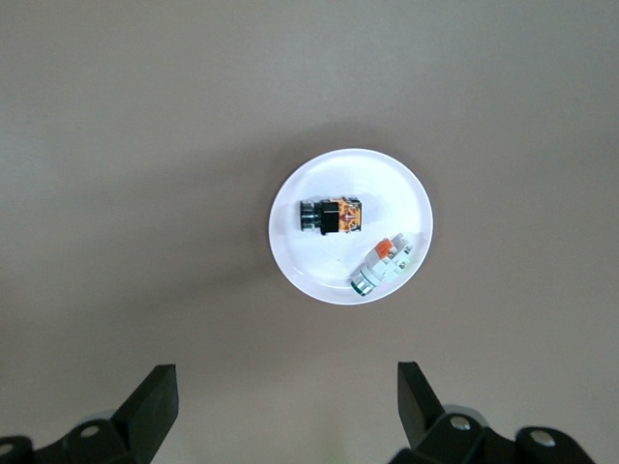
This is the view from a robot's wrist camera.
Seen from the wrist camera, the small white plate located at (319, 263) is offset from the fingertips by 2 cm to the right.
Measured along the approach axis, the fingertips are short of the small white plate located at (319, 263) by 29 cm.
